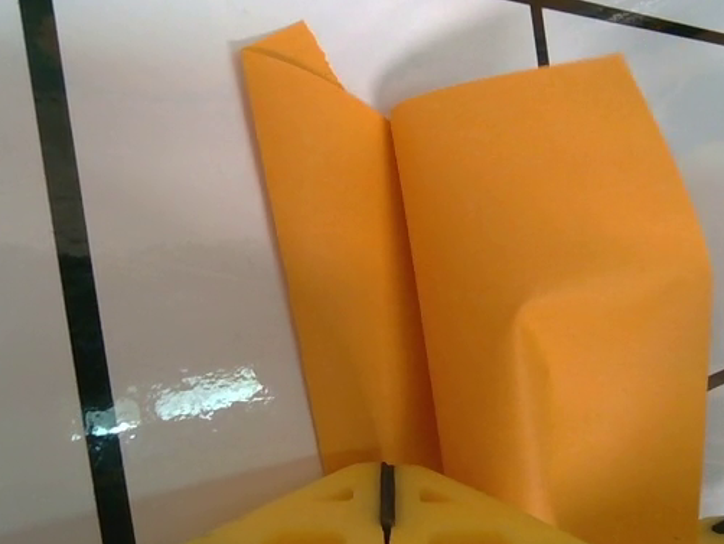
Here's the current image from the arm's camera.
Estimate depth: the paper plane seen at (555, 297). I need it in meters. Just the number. 0.081
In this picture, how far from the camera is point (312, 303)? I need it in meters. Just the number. 0.091
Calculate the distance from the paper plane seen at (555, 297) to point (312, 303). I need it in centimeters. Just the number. 3.7
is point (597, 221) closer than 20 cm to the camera yes
